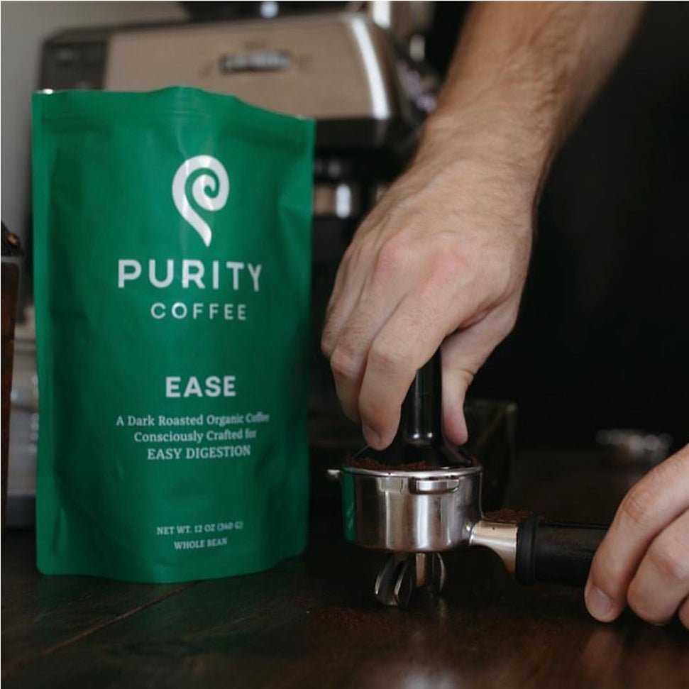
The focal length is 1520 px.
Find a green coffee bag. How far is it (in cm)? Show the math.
Position in the image: (172, 333)
Endpoints: (168, 91), (172, 577)
Apparent size = √((172 − 168)² + (577 − 91)²) = 486 px
Actual size ≈ 23.0 cm
Distance from the camera = focal length × actual size / apparent size = 1520 × 23.0 / 486 = 71.9 cm
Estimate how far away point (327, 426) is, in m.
0.92
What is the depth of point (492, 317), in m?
0.73
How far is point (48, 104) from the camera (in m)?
0.72
